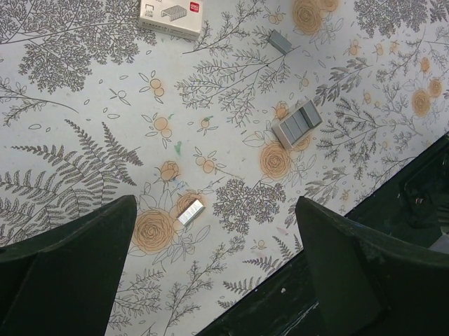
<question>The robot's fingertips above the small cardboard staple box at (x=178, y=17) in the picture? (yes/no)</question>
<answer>No.</answer>
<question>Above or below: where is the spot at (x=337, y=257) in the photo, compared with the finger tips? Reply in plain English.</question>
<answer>In the photo, the spot at (x=337, y=257) is below the finger tips.</answer>
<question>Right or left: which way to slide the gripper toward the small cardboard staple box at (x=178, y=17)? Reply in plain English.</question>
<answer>Relative to the gripper, the small cardboard staple box at (x=178, y=17) is on the left.</answer>
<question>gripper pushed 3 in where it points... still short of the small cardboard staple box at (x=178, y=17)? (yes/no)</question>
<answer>Yes</answer>
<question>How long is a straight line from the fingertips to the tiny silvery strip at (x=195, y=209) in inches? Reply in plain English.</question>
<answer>The separation between the fingertips and the tiny silvery strip at (x=195, y=209) measures 4.6 in.</answer>
